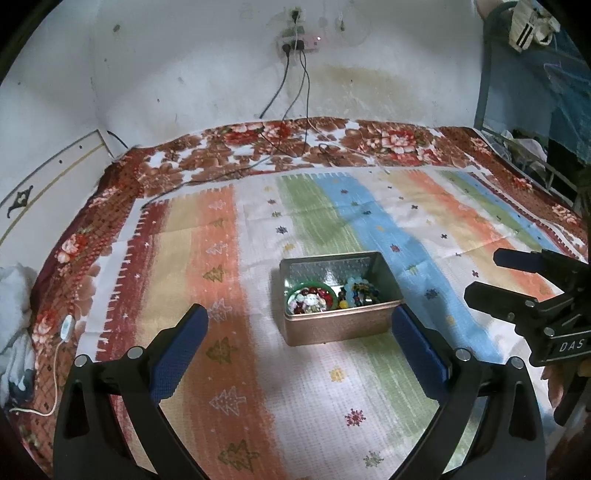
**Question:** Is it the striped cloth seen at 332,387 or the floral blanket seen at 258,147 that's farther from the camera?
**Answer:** The floral blanket is further away.

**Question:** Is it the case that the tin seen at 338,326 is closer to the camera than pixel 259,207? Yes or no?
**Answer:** yes

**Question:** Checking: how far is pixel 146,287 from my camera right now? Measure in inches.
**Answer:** Estimated at 13.0 inches.

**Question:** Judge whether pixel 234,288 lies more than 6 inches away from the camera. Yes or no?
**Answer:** yes

